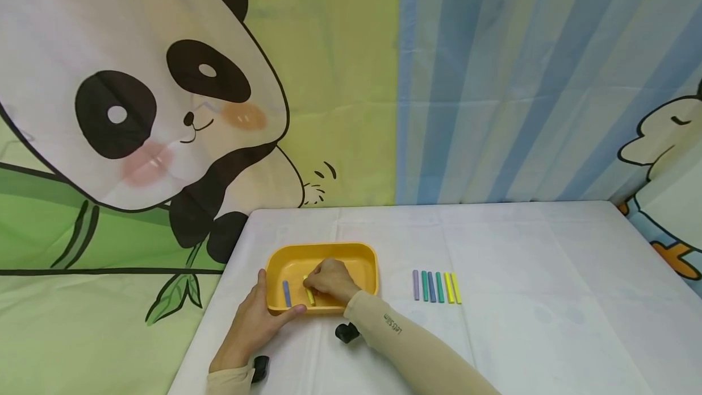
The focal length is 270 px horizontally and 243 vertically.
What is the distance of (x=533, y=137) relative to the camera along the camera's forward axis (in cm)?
56.7

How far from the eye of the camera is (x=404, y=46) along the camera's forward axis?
17.35 inches

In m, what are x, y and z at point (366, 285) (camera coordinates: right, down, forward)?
(0.036, 0.220, 0.599)

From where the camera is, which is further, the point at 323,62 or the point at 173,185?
the point at 173,185

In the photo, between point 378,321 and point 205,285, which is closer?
point 378,321

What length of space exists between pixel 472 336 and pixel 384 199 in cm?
40.8

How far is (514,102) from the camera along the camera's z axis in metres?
0.492

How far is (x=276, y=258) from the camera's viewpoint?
62.0cm

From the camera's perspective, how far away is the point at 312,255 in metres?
0.625

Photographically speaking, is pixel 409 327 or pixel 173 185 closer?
pixel 409 327

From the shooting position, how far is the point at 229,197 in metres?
0.722

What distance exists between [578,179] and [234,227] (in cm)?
90.5

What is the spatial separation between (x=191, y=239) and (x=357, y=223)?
0.394m

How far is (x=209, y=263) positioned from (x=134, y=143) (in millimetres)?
322

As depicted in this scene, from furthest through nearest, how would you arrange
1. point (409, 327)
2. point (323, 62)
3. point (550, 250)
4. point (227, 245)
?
point (227, 245) → point (550, 250) → point (323, 62) → point (409, 327)

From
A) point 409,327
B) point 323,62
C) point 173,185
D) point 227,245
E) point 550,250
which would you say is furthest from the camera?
point 227,245

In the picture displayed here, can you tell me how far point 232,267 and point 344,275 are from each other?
0.321 meters

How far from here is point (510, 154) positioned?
0.600 m

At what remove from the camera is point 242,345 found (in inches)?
17.39

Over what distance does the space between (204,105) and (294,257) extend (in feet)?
1.356

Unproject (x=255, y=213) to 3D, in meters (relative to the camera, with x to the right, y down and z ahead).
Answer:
(-0.289, 0.054, 0.815)

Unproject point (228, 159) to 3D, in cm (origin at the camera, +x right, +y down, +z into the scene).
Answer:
(-28.7, -10.0, 63.1)

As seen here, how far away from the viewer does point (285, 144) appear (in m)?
0.606
